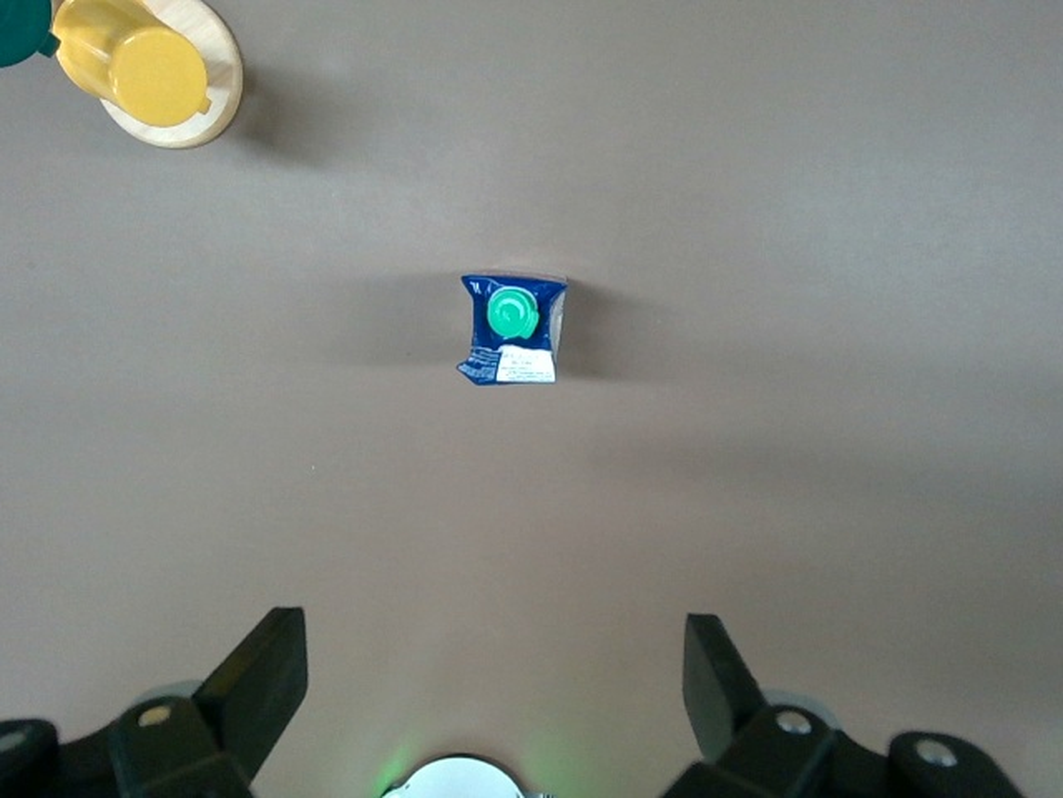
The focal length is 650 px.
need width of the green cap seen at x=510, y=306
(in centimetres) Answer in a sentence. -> The breadth of the green cap seen at x=510, y=306 is about 3.2 centimetres.
